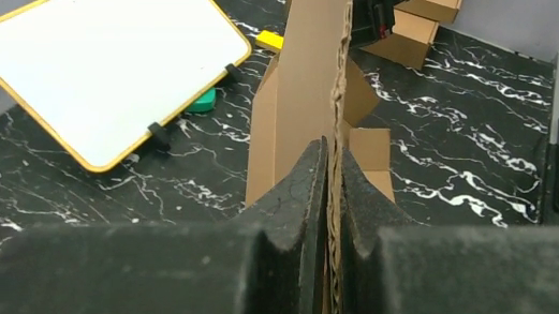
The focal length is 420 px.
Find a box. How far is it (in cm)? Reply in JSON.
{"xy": [406, 47], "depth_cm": 71.2}
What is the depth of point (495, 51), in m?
0.806
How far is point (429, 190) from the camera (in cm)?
56.7
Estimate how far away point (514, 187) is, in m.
0.592
